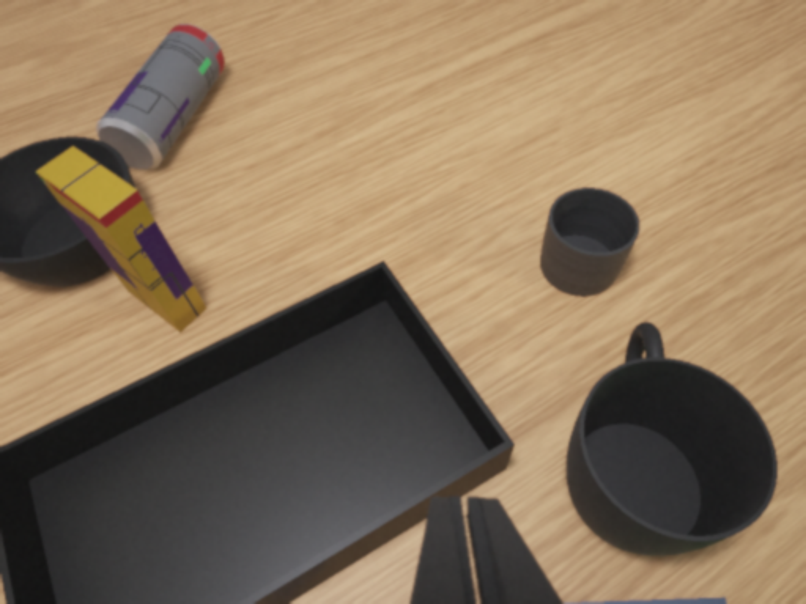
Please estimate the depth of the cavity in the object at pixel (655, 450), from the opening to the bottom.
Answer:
71 millimetres.
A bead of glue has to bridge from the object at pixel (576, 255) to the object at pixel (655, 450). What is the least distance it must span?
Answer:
49 millimetres.
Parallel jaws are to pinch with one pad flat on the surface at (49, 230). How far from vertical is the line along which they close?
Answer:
0°.
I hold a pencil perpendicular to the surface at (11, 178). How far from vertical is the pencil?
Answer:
79°.
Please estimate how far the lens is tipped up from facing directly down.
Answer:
33°.
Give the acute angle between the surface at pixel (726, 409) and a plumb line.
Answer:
1°.
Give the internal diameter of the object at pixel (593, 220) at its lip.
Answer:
53 millimetres.
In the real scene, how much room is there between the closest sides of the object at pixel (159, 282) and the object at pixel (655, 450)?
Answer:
254 millimetres.
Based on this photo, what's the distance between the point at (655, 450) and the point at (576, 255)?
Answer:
126 millimetres.
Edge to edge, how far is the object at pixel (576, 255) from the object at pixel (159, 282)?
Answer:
237 millimetres.
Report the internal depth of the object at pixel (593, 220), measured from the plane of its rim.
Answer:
47 millimetres.
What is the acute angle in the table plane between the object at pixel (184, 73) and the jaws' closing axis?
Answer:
76°.
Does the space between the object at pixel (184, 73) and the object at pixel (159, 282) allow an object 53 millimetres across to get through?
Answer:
Yes.
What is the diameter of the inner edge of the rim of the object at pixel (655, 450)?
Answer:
86 millimetres.
